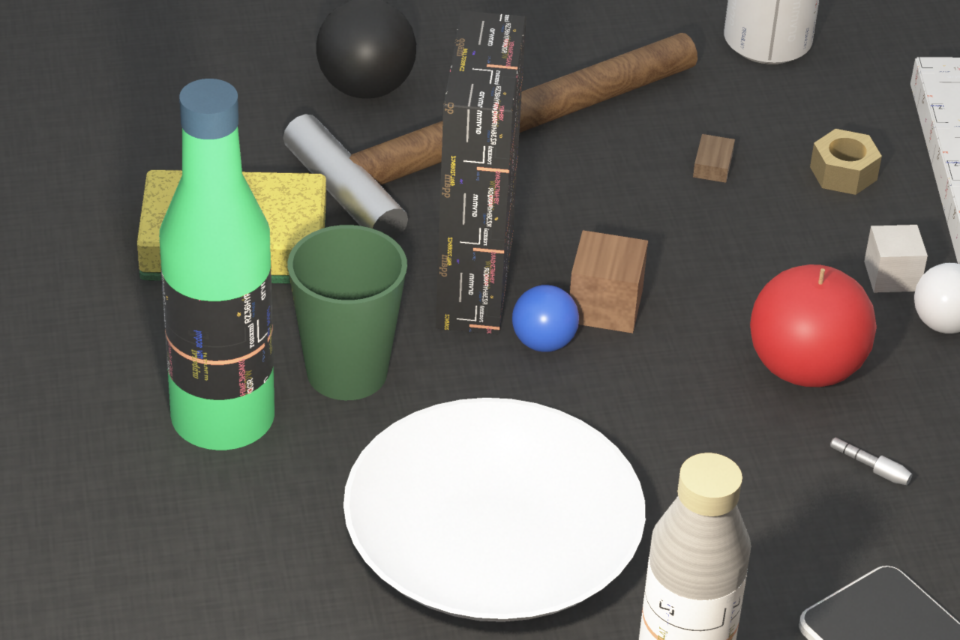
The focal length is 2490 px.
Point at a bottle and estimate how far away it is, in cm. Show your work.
Pixel: (698, 557)
Edge pixels: (651, 543), (749, 555)
Apparent size = sqrt((749 - 651)**2 + (555 - 543)**2) = 99 px
Actual size ~ 4.9 cm
Distance = focal length * actual size / apparent size = 2490 * 4.9 / 99 = 123.2 cm
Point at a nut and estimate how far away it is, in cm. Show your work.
Pixel: (845, 161)
Edge pixels: (812, 155), (879, 168)
Apparent size = sqrt((879 - 812)**2 + (168 - 155)**2) = 68 px
Actual size ~ 4.4 cm
Distance = focal length * actual size / apparent size = 2490 * 4.4 / 68 = 161.1 cm
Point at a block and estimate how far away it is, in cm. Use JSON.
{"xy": [713, 158], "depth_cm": 162.0}
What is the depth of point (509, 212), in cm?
148.5
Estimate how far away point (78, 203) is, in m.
1.581
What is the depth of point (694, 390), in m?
1.476
